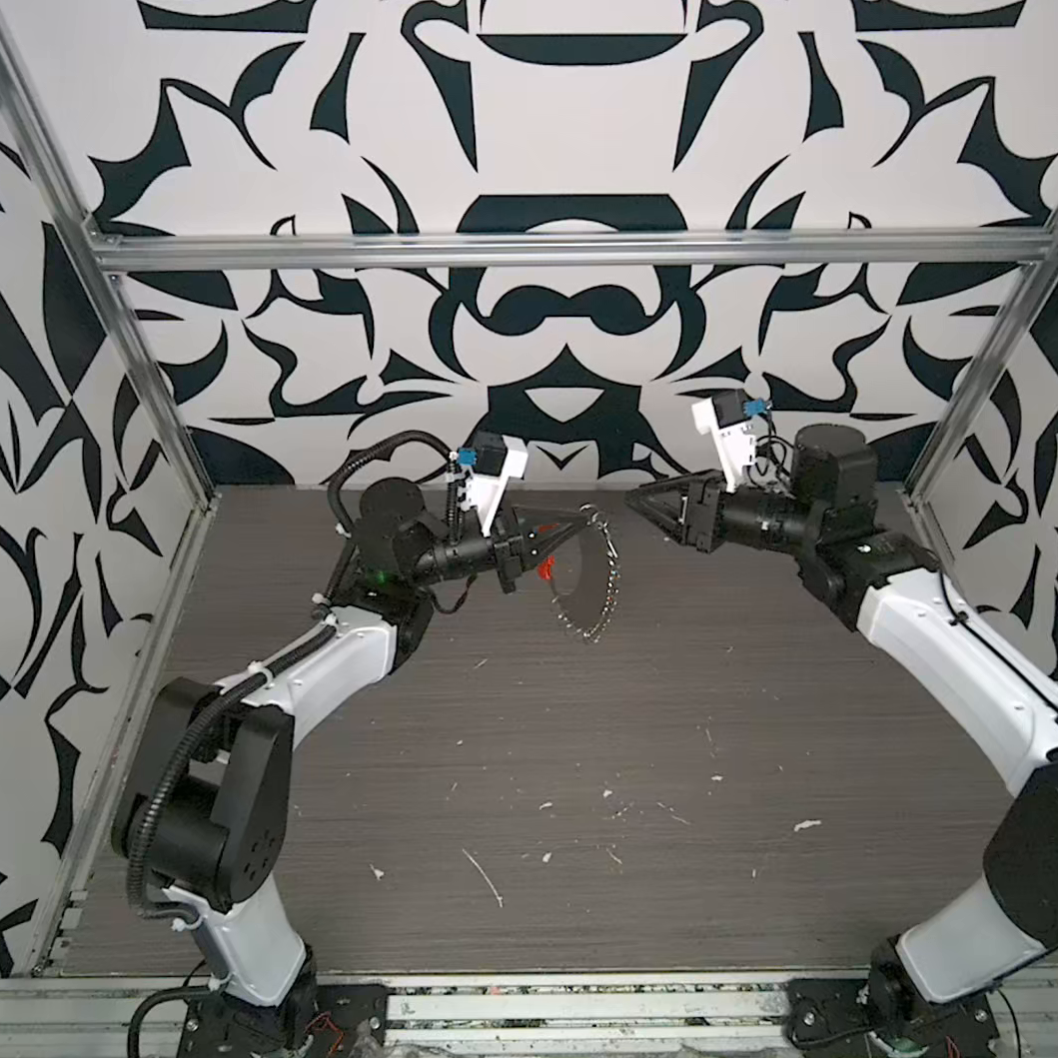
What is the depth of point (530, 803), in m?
0.903
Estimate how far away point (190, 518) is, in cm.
127.5
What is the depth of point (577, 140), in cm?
88.0
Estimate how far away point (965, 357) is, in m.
1.103
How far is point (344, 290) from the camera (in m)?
1.016
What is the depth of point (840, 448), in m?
0.621
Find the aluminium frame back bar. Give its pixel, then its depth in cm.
(1018, 250), 97.8 cm
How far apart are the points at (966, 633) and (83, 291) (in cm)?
106.7
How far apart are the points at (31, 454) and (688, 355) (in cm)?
85.9
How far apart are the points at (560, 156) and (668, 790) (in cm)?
76.6
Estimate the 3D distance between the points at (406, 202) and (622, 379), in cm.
39.7
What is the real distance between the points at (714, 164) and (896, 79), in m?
0.204
